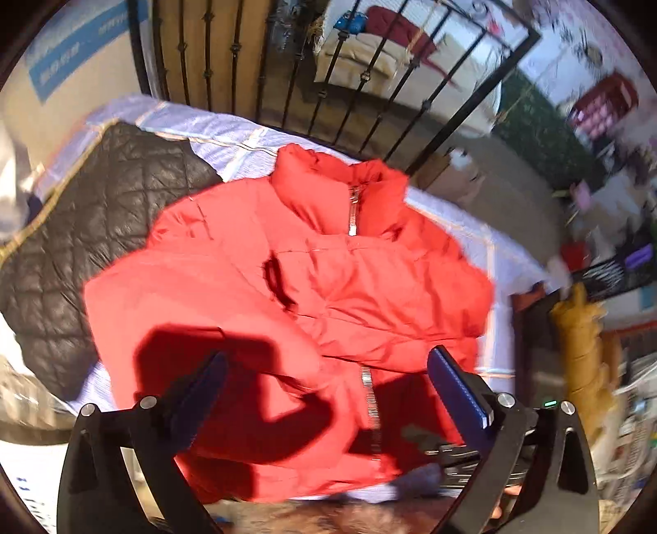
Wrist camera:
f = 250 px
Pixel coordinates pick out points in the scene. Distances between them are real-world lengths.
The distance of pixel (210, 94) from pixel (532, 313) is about 1393 millimetres.
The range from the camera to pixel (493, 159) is 1657 millimetres.
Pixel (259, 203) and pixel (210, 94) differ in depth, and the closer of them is pixel (259, 203).
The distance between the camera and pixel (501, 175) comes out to 1618 millimetres.
